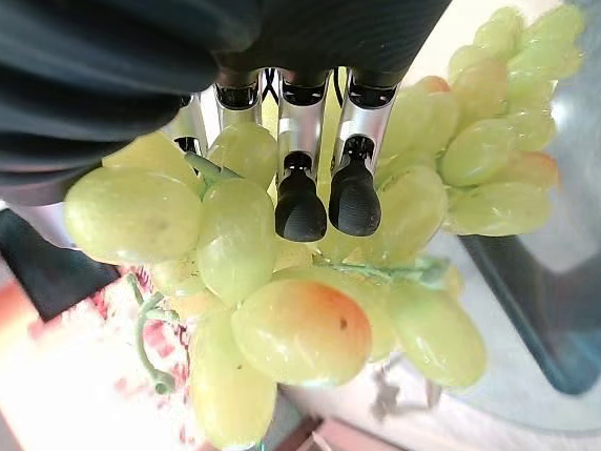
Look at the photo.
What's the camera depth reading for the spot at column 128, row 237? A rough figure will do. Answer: I'd estimate 7 centimeters.
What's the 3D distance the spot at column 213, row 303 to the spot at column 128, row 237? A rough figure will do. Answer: Around 3 centimeters, point to point.
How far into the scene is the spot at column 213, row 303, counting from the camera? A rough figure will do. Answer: It's about 9 centimeters away.
